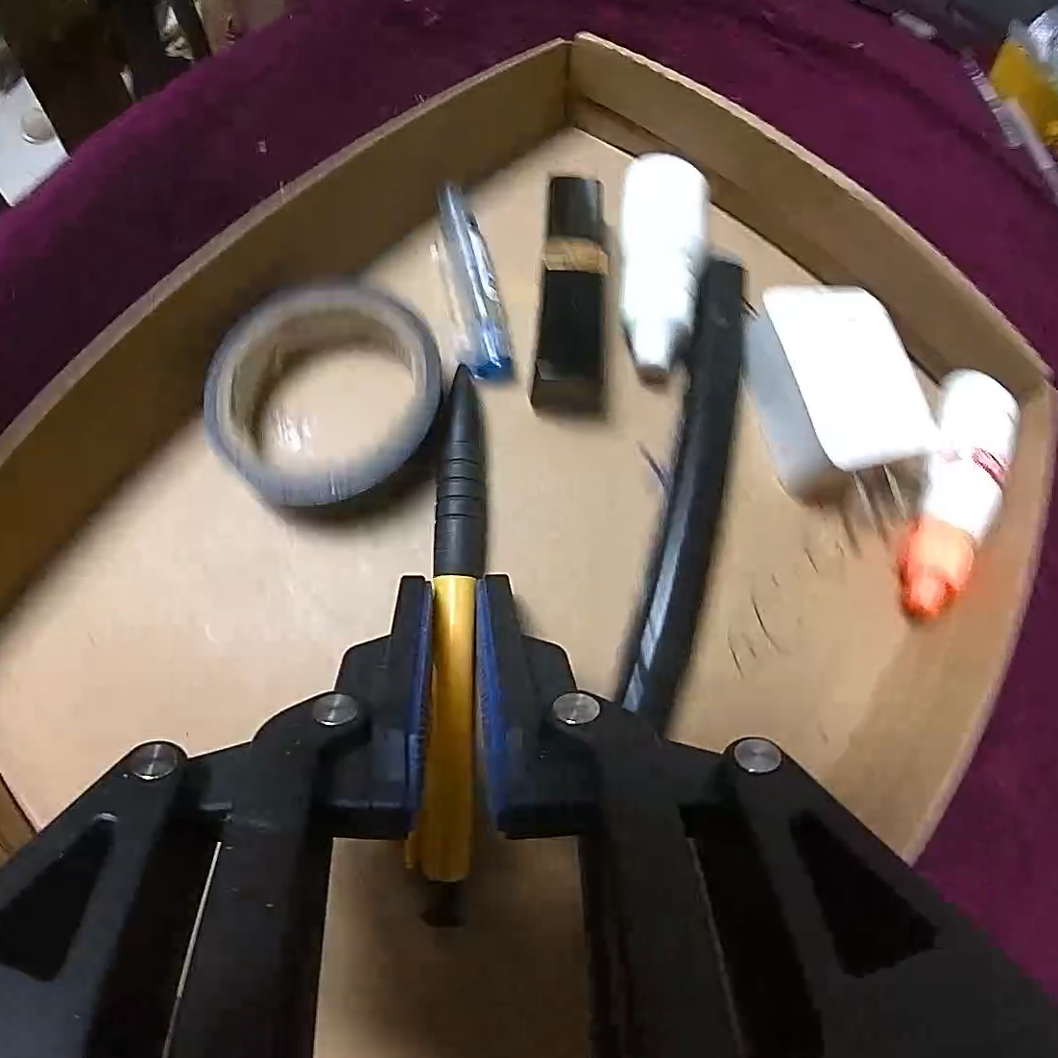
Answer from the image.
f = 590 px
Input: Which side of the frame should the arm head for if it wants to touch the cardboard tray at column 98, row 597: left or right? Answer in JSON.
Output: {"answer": "left"}
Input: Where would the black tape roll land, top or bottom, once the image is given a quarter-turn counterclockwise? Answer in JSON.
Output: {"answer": "bottom"}
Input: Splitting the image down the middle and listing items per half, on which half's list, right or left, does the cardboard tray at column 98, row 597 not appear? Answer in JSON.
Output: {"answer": "right"}
